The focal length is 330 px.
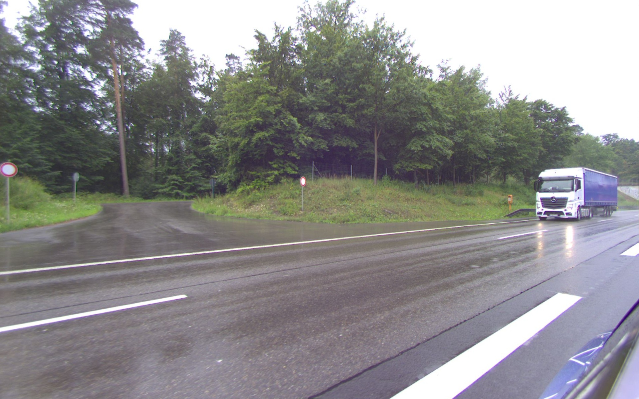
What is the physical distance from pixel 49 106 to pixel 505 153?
191 ft

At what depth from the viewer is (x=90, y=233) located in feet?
40.7

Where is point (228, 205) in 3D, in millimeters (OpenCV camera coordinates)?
(-6640, 733, 25219)

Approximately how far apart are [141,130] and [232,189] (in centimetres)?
3454

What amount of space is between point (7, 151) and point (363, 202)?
35771mm

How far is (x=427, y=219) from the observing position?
73.9 feet

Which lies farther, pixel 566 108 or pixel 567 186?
pixel 566 108

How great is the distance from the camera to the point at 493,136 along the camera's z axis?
125 ft

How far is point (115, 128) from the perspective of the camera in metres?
51.2

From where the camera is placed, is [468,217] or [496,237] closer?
[496,237]

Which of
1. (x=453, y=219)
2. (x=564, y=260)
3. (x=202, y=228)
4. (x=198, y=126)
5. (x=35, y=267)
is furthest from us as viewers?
(x=198, y=126)

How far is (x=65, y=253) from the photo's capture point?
28.3ft

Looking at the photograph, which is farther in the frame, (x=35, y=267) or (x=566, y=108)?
(x=566, y=108)

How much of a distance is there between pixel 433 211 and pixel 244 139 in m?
14.8

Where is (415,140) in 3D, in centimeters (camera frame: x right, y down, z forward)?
(854, -453, 2805)

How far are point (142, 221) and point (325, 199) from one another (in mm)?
10938

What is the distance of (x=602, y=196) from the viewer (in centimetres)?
2837

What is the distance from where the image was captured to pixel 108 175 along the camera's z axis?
54.7 m

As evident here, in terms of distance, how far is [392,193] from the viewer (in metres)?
25.5

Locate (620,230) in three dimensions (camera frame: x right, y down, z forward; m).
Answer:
(14.35, 1.58, 15.53)

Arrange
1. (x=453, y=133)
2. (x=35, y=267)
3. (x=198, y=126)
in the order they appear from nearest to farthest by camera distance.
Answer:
(x=35, y=267)
(x=453, y=133)
(x=198, y=126)

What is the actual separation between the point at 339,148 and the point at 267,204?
1040cm

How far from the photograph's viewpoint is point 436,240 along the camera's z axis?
470 inches
